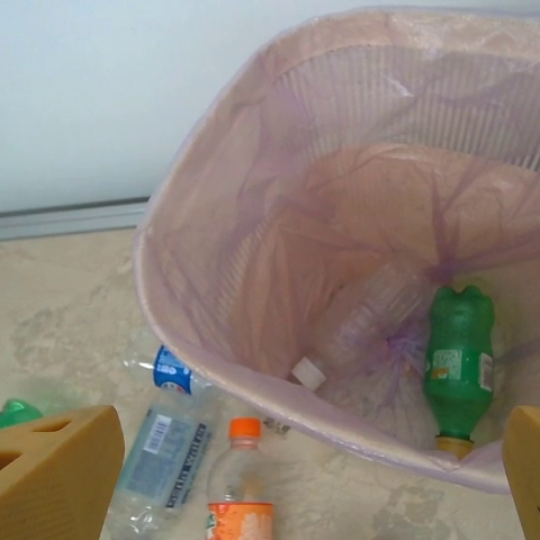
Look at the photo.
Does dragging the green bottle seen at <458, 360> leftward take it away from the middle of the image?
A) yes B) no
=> B) no
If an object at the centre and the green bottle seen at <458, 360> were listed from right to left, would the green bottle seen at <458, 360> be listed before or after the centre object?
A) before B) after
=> A) before
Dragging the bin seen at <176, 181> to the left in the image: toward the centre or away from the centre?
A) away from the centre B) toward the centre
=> A) away from the centre
